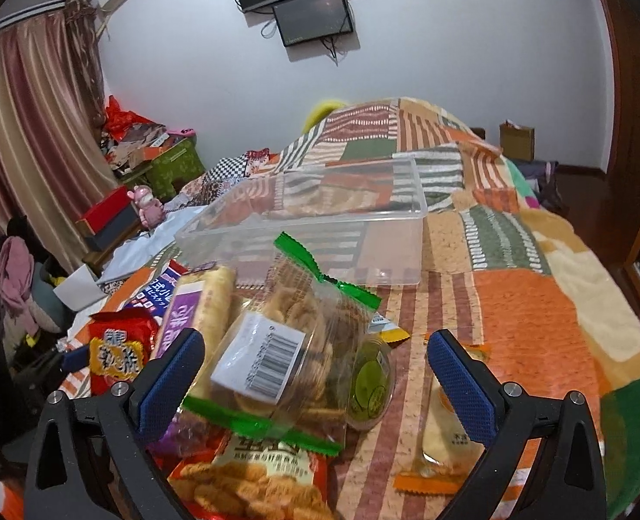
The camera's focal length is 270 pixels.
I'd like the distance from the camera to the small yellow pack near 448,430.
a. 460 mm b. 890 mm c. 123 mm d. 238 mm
c.

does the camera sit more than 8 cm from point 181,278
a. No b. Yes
b.

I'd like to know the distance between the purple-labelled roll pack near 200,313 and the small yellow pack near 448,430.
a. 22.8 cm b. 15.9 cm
b.

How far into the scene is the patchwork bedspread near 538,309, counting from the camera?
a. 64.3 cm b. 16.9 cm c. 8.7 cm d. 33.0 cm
b.

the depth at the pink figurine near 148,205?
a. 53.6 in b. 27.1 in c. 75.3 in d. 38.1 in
d.

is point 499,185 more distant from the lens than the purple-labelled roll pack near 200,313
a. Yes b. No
a.

